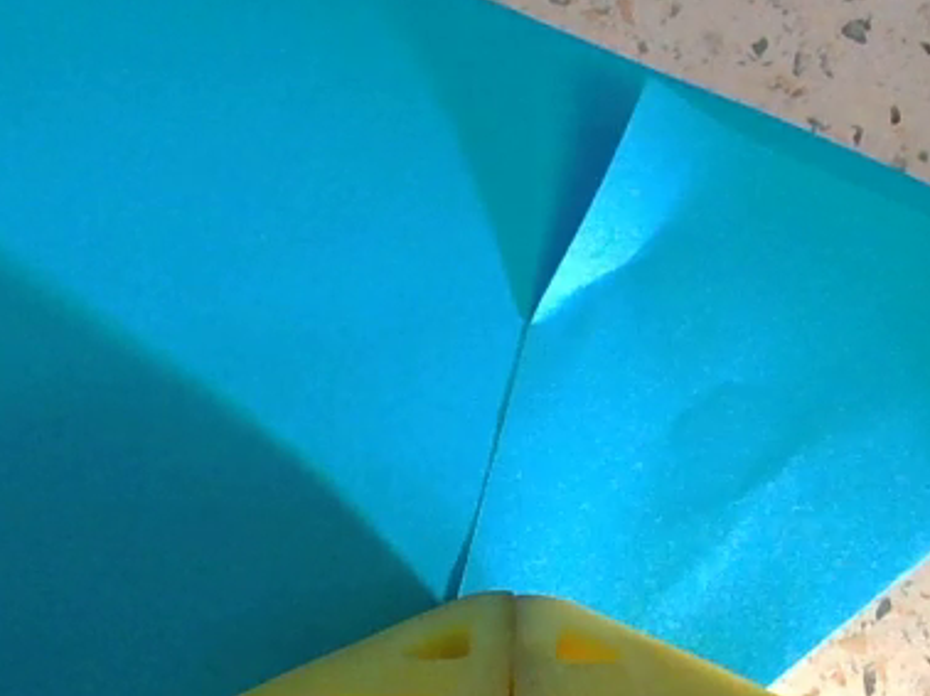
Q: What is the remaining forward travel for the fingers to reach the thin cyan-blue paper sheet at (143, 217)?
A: Approximately 0.015 m
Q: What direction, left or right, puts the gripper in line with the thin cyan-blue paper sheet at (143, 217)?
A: Left
